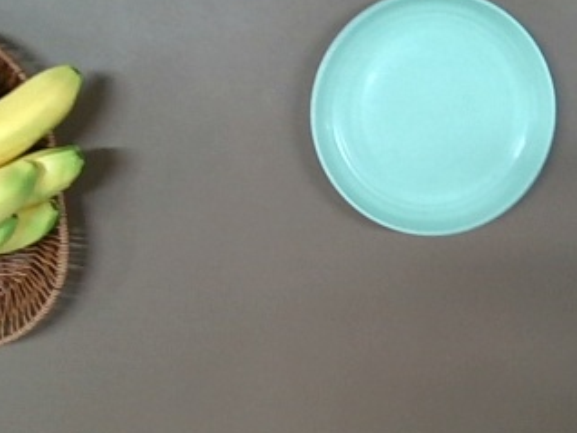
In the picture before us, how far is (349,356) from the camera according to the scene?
0.638m

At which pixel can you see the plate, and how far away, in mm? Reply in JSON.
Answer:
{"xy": [436, 111], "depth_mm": 581}

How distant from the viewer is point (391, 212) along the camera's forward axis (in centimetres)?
59.0

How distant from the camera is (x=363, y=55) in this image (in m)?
0.576

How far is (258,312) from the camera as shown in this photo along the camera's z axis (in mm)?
638

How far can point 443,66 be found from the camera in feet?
1.881

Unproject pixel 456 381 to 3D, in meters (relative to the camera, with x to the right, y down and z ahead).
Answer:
(0.154, 0.152, 0.633)

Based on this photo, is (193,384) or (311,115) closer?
(311,115)

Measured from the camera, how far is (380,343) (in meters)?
0.633

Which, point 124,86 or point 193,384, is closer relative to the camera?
point 124,86

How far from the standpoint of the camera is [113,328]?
65.5 centimetres

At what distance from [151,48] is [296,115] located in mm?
132

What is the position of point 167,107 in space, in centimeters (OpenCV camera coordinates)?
(-10.0, -9.2, 60.9)

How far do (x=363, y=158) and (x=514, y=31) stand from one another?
0.523ft

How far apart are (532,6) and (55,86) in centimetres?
38.3

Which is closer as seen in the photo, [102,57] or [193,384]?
[102,57]

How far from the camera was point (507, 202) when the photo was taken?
570 mm

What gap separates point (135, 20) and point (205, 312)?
25.8 cm
